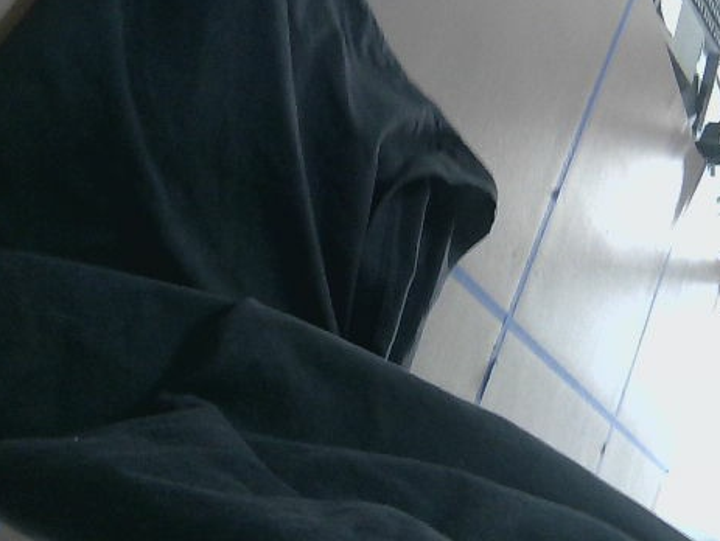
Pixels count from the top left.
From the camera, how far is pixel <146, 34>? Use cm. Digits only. 32.3
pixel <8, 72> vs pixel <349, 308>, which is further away pixel <349, 308>
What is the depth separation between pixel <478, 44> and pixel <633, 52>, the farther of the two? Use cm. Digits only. 23.7
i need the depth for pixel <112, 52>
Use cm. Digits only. 31.2
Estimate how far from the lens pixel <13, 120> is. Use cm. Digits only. 28.5
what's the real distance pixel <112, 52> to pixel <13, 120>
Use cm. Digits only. 5.3
